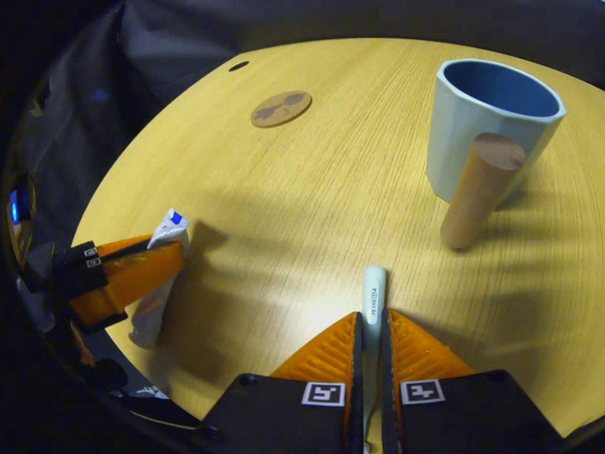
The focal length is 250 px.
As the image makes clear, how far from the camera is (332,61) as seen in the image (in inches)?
13.69

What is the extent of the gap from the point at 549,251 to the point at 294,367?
0.207 meters

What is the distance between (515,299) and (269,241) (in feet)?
0.688

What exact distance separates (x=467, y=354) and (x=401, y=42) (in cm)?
58.0

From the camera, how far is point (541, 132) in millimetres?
72

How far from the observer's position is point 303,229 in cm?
20.8

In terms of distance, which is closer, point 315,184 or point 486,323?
point 486,323

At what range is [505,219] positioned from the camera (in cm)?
14.5

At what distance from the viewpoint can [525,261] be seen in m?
0.126

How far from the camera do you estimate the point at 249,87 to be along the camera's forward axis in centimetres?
38.2

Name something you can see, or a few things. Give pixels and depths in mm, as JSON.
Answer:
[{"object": "toothbrush", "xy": [374, 292], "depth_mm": 149}]

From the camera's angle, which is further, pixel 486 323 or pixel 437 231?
pixel 437 231

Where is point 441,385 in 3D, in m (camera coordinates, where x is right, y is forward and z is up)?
(0.041, 0.057, -0.064)

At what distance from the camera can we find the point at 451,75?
0.366 feet

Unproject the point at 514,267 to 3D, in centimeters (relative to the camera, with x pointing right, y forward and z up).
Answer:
(15.4, 12.9, -3.9)

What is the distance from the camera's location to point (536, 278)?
116mm

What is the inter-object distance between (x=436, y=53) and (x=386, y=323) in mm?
483

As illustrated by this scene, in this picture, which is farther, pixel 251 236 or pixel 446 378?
pixel 251 236
